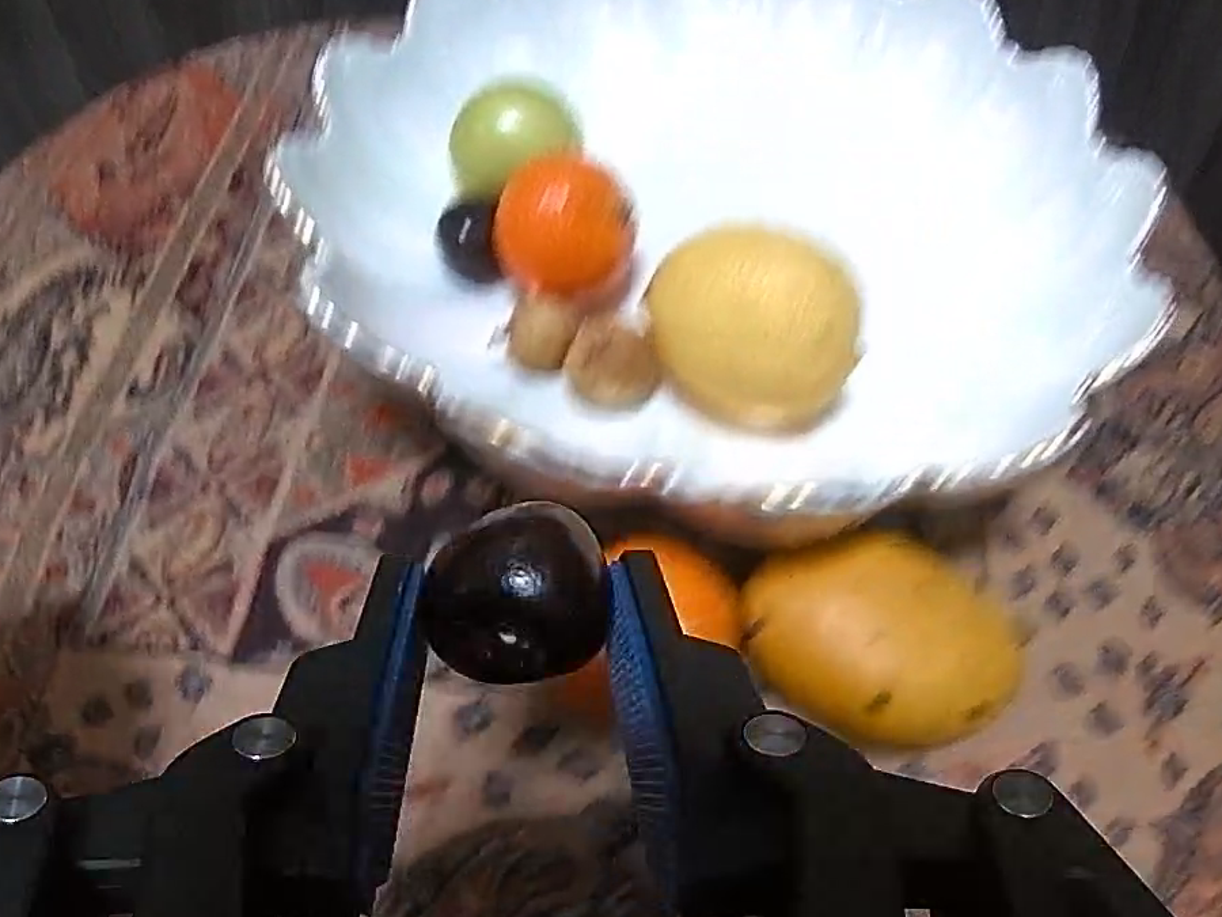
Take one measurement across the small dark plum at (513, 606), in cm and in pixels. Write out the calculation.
Physical size ~ 2.6 cm
Opposite edges: (513, 506), (513, 685)
Size in the image = 685 - 506 = 179 px
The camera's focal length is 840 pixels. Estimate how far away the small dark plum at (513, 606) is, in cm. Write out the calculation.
Distance from the camera = focal length * physical size / size in the image = 840 * 2.6 / 179 = 12.2 cm
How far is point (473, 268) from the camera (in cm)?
27.4
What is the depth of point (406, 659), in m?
0.097
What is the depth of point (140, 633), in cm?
21.4
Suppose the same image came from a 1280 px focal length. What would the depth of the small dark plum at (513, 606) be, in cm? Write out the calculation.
Distance from the camera = focal length * physical size / size in the image = 1280 * 2.6 / 179 = 18.6 cm
